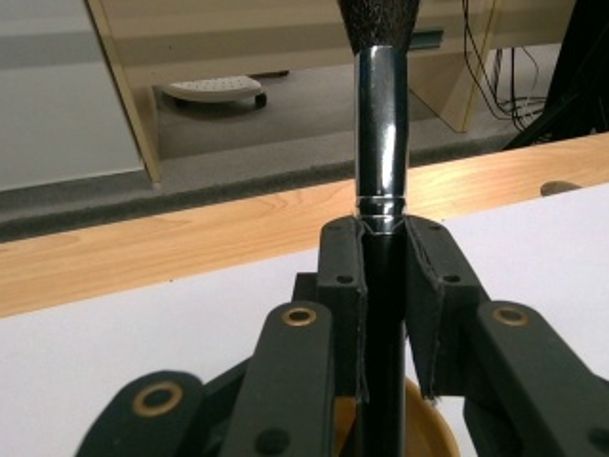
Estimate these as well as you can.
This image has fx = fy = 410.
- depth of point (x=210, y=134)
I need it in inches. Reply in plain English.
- Point (x=210, y=134) is at a depth of 64.3 inches.
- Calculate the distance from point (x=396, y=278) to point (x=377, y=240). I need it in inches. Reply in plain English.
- Point (x=396, y=278) and point (x=377, y=240) are 0.4 inches apart.
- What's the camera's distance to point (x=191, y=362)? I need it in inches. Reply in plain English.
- Seen from the camera, point (x=191, y=362) lies at a depth of 9.1 inches.
